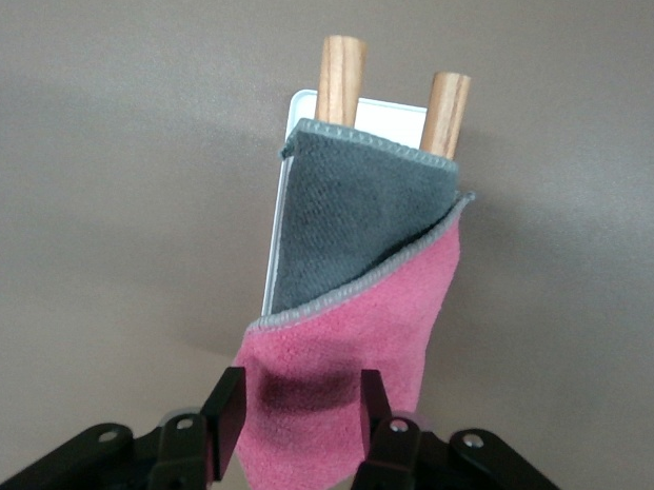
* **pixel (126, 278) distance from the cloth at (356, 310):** 0.213 m
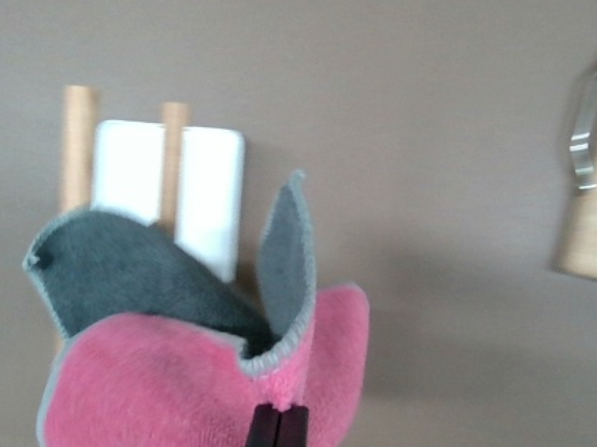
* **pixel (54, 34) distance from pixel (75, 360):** 0.308 m
